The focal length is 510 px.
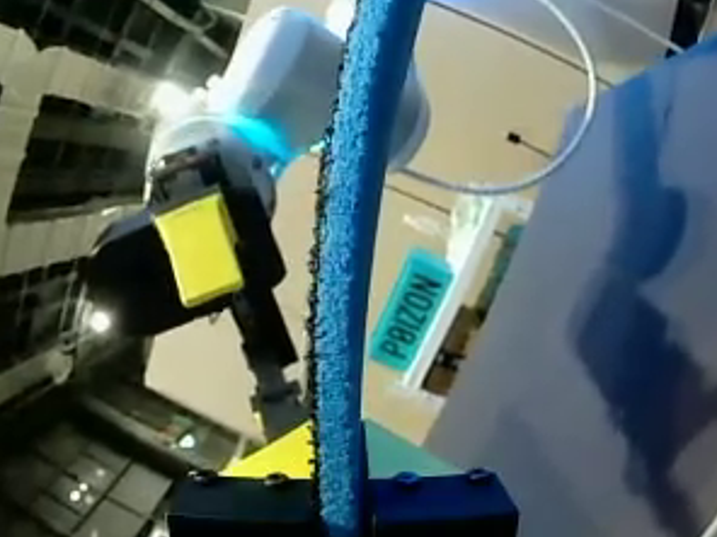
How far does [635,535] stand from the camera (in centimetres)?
30.4

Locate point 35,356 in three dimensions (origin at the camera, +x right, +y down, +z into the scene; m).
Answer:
(-4.580, 1.352, 6.199)

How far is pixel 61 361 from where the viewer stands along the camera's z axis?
6.97 m

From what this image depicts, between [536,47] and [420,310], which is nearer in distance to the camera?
[420,310]

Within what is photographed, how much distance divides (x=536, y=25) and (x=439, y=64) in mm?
468

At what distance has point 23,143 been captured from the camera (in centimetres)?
467.3

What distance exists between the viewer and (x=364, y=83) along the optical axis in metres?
0.07

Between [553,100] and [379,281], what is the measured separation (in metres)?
1.09

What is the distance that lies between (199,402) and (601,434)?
2.53 m

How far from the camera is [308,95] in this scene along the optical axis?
38.0 cm

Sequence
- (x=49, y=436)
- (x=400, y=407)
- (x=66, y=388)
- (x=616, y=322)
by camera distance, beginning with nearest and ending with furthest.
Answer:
(x=616, y=322) → (x=400, y=407) → (x=49, y=436) → (x=66, y=388)

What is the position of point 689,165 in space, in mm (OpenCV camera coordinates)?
(334, -96, 431)

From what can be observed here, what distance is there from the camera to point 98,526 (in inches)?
226.33

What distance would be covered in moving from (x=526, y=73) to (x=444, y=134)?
1.456 ft

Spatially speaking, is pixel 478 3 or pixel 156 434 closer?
pixel 478 3

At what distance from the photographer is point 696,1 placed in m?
1.77

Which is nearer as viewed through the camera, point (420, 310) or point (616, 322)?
point (616, 322)

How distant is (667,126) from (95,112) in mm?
6756

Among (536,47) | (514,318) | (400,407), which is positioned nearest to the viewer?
(514,318)

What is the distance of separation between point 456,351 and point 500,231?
45.9 centimetres

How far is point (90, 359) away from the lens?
7178 millimetres

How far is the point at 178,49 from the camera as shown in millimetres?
6587

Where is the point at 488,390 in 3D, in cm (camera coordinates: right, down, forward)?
(20.5, 19.6, 78.2)
